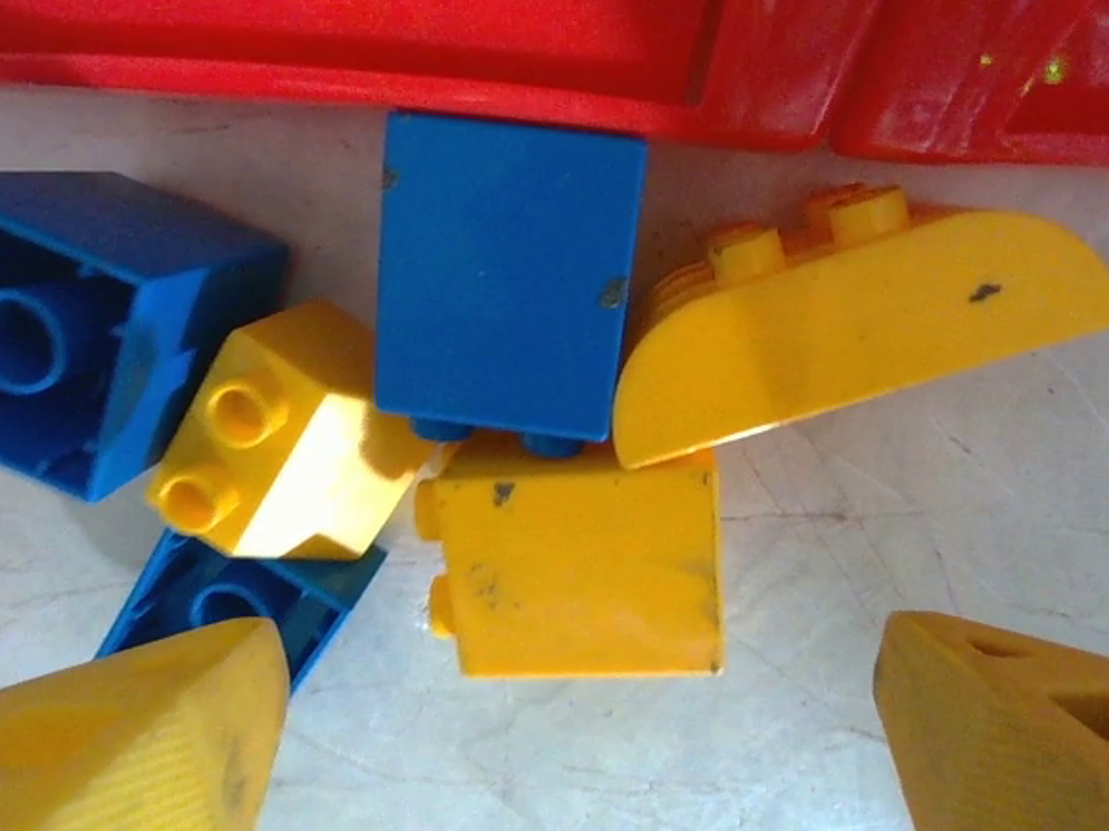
Question: Drawing a vertical divider line midway between the rounded yellow brick located at [864, 324] and the blue brick located at [510, 276], which side of it is the blue brick located at [510, 276] on, right or left?
Answer: left

Question: If someone at the camera is told to take the rightmost of the two, which do they pick, the rounded yellow brick located at [864, 324] or the blue brick located at [510, 276]?
Answer: the rounded yellow brick

